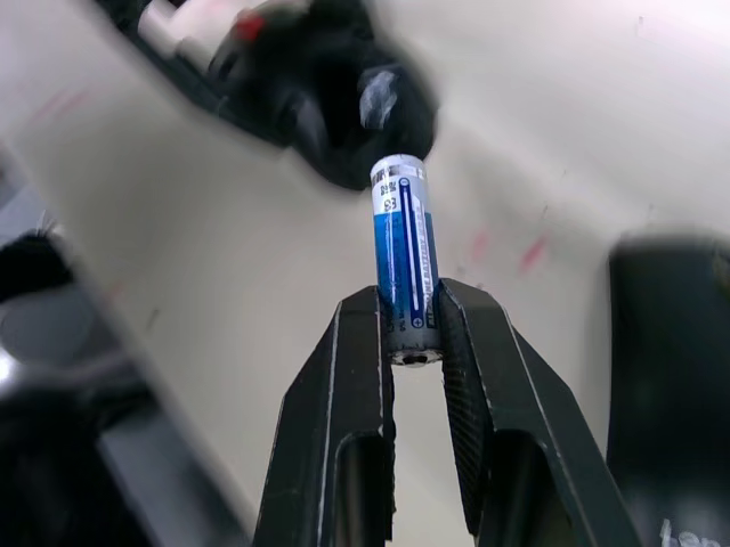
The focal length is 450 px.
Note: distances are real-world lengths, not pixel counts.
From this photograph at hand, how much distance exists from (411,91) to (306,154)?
4.5 cm

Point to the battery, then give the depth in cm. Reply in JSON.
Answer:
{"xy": [405, 256], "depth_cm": 9.9}

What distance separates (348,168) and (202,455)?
11.9cm

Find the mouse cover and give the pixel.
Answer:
[673,377]

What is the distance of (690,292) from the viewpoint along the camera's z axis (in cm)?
13.9

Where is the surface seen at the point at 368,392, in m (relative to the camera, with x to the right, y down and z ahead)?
(0.000, 0.017, 0.063)

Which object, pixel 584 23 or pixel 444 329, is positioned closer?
pixel 444 329

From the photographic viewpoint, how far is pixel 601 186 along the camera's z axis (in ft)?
0.530

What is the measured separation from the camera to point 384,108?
0.526ft

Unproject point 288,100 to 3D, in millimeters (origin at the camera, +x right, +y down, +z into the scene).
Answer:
(-29, -64, 167)

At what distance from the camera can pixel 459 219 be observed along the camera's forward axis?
0.168 m

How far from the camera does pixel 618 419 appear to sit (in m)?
0.134

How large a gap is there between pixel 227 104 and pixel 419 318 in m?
0.123

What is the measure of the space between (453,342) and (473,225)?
97 mm

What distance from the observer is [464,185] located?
17.2cm

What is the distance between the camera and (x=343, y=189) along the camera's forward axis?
0.182 m

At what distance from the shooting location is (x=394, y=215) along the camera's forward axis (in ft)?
0.340

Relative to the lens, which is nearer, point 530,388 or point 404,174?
point 530,388

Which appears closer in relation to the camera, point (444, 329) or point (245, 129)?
point (444, 329)
